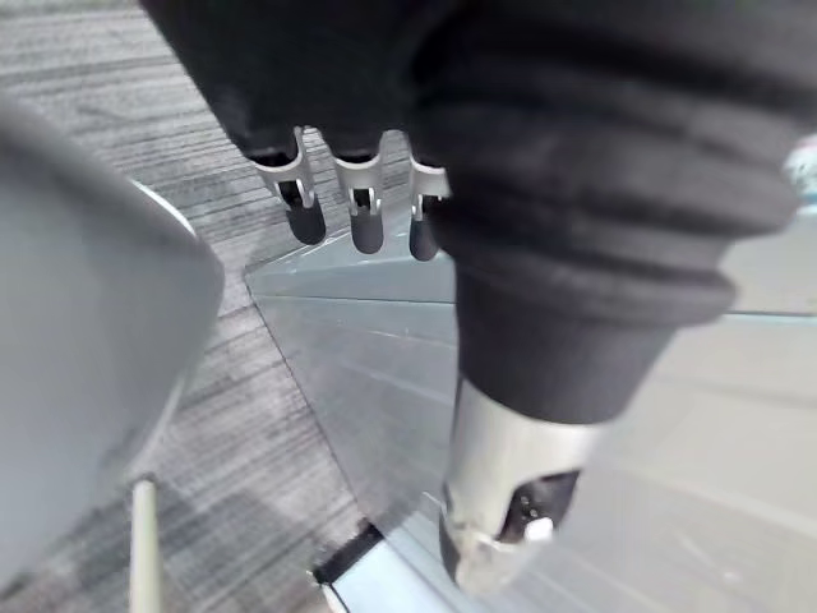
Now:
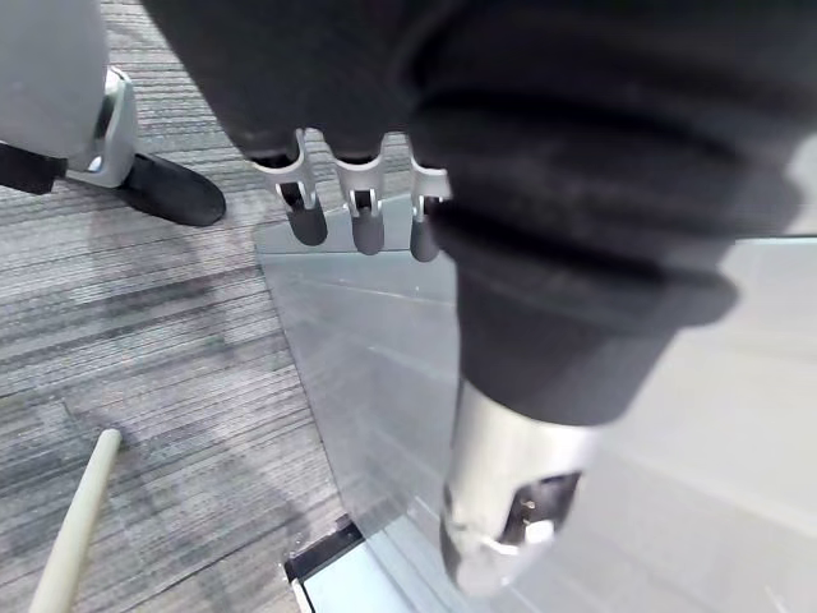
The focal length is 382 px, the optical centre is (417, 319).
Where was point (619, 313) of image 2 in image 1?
on the gripper
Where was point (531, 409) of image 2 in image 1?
on the gripper
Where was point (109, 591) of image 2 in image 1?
out of view
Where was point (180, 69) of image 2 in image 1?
[155, 133]
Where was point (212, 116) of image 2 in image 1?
[191, 172]
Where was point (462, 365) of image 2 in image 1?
on the gripper
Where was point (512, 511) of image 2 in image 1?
on the gripper
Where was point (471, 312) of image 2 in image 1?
on the gripper
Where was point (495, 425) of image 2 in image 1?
on the gripper
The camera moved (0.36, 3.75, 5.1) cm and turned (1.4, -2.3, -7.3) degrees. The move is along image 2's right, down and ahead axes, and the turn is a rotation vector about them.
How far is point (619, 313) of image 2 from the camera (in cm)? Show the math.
In image 1: it moves with the camera, so can't triangulate
Depth ≈ 5.1 cm
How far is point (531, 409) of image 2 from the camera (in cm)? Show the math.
In image 1: it moves with the camera, so can't triangulate
Depth ≈ 6.3 cm
